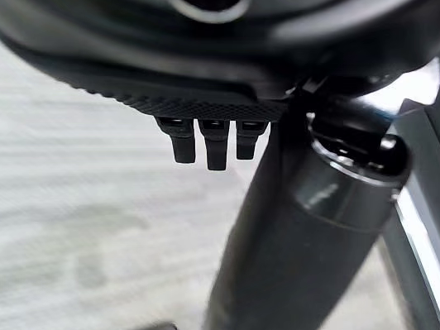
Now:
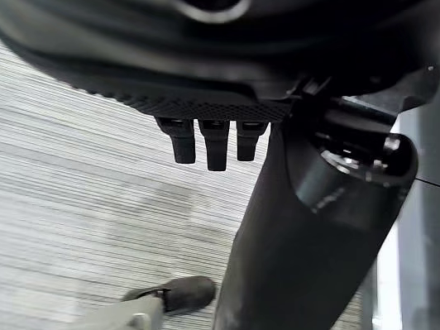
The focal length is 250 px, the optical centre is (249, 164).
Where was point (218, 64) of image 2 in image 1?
on the gripper
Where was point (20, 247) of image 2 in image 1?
[124, 248]
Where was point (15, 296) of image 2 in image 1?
[140, 284]
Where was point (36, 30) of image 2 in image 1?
on the gripper
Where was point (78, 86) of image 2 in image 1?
on the gripper
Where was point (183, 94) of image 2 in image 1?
on the gripper
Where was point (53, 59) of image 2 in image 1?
on the gripper
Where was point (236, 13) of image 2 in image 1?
on the gripper
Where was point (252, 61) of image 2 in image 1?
on the gripper
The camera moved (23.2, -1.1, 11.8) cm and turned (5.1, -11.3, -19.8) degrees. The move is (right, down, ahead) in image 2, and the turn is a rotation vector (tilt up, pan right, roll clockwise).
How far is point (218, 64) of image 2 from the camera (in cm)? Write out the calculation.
Same point in image 1: it moves with the camera, so can't triangulate
Depth ≈ 5.5 cm
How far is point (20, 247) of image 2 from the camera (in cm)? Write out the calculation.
Same point in image 1: (124, 248)
Lens distortion: small
With the camera's turn undone = (124, 248) rotated by (-5.1, 11.3, 19.8) degrees = (155, 228)
Parallax in x = 155 - 20 = 135 px
Pixels from centre = 155 - 249 = -94 px
Depth = (focal length * move right - pixels from centre * move ahead) / parallax = (250 * 23.2 - (-94) * 11.8) / 135 = (5800 - (-1109.2)) / 135 = 6909.2 / 135 = 51.2 cm
